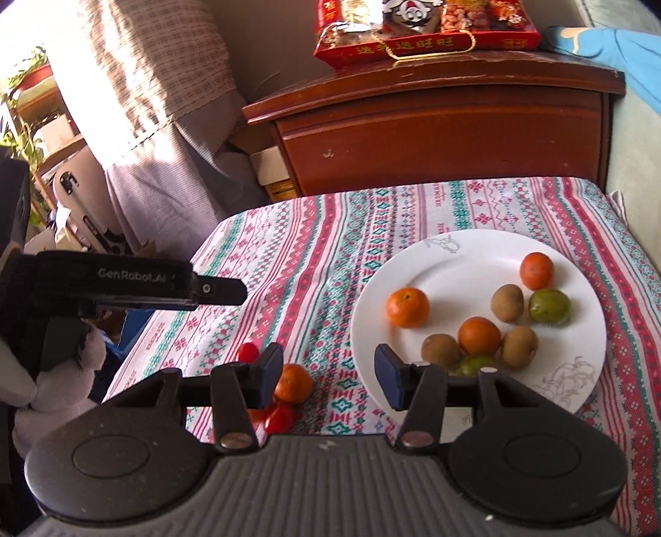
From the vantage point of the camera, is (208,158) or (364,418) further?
(208,158)

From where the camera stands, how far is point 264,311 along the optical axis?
0.30m

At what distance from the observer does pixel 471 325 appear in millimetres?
186

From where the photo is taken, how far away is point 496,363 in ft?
0.59

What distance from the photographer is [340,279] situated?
11.76 inches

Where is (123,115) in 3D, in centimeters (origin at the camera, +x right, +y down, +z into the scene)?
(-38.9, -31.2, 43.6)

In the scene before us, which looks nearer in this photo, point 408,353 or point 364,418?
point 364,418

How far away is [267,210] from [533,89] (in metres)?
0.39

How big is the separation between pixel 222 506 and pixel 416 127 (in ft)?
1.24

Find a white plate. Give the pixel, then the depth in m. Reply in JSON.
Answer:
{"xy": [454, 264], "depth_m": 0.261}

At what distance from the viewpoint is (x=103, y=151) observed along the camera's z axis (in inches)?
19.74

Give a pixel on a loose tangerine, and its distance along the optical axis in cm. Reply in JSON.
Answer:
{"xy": [293, 381], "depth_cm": 20.6}

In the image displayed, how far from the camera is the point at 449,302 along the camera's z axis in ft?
0.77

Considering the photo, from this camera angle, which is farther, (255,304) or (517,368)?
(255,304)

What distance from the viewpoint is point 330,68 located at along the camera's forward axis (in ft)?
2.12

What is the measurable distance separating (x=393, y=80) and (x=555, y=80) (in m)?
0.19

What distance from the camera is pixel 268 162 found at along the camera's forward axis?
1.849 ft

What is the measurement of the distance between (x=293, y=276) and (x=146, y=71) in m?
0.49

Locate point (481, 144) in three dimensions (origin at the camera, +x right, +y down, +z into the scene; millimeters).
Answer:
(185, -158, 307)
